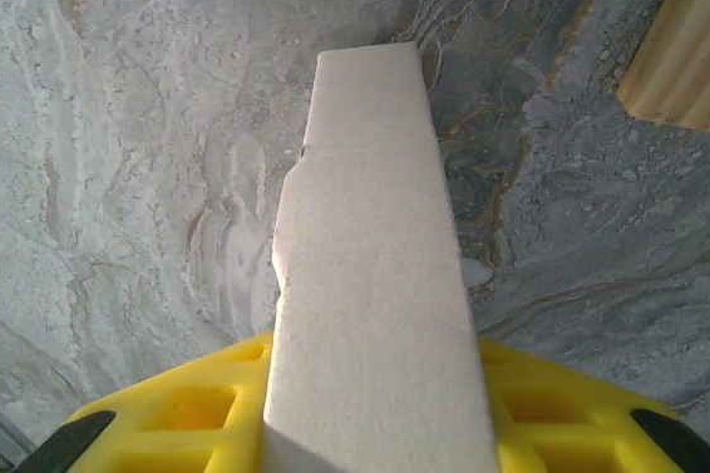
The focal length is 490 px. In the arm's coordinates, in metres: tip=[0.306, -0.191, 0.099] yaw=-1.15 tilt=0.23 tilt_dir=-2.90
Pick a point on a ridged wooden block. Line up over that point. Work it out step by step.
Ridged wooden block: pixel (705, 35)
Where the gripper would land: (377, 117)
Gap right in the image: about 0.081 m
Gap up in the image: about 0.036 m
Image right, in the arm's axes = (cos(yaw), sin(yaw)) = (cos(-1.15), sin(-1.15)) = (0.408, -0.913)
Image up, in the arm's axes = (-sin(yaw), cos(yaw)) = (0.913, 0.408)
Move = gap right * image right + gap up * image up = 0.081 * (0.408, -0.913) + 0.036 * (0.913, 0.408) = (0.066, -0.059) m
New position = tip + move = (0.306, -0.191) + (0.066, -0.059) = (0.372, -0.250) m
Distance to move = sqrt(0.066^2 + (-0.059)^2) = 0.089 m
Lined up to begin with (within 0.02 m)? 0.089 >= 0.02, so no
